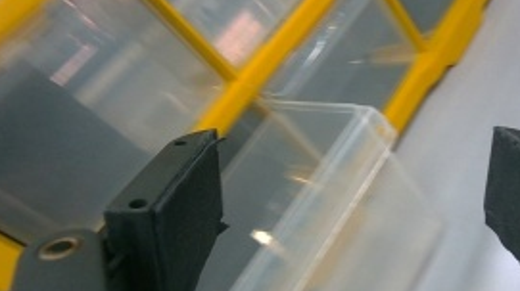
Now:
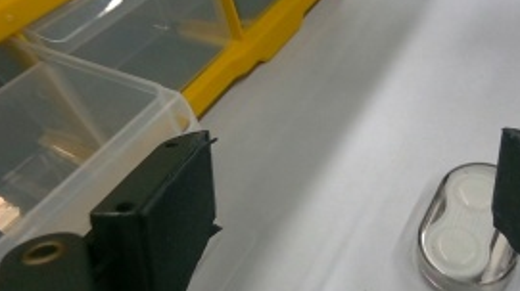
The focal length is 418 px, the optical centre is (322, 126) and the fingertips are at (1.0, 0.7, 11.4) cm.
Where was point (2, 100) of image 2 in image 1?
[256, 150]
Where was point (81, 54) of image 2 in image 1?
[299, 98]
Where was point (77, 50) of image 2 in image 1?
[297, 97]
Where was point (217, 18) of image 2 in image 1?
[400, 38]
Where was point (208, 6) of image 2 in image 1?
[390, 31]
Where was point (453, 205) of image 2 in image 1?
out of view
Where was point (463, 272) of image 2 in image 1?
out of view
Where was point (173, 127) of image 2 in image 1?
[375, 138]
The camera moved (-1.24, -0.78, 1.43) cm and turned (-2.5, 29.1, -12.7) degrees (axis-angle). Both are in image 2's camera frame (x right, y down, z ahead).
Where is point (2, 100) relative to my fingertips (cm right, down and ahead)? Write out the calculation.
Match in image 1: (256, 150)
Lens distortion: small, but the shift is too small to rely on once the turn is undone
Depth by eye ≈ 17.1 cm
Right of the camera = (x − centre x) × depth / focal length = (2 − 322) × 17.1 / 418 = -13.1 cm
Down from the camera = (y − centre y) × depth / focal length = (100 − 126) × 17.1 / 418 = -1.1 cm
Offset = (right, down, depth) − fingertips = (-13.1, -1.1, 17.1) − (1.0, 0.7, 11.4) = (-14.1, -1.8, 5.7) cm
Is that point where the fingertips would close? no
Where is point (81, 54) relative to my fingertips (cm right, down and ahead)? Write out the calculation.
Match in image 1: (299, 98)
Lens distortion: small, but the shift is too small to rely on once the turn is undone
Depth by eye ≈ 19.9 cm
Right of the camera = (x − centre x) × depth / focal length = (81 − 322) × 19.9 / 418 = -11.5 cm
Down from the camera = (y − centre y) × depth / focal length = (54 − 126) × 19.9 / 418 = -3.4 cm
Offset = (right, down, depth) − fingertips = (-11.5, -3.4, 19.9) − (1.0, 0.7, 11.4) = (-12.5, -4.1, 8.5) cm
Is that point where the fingertips would close? no
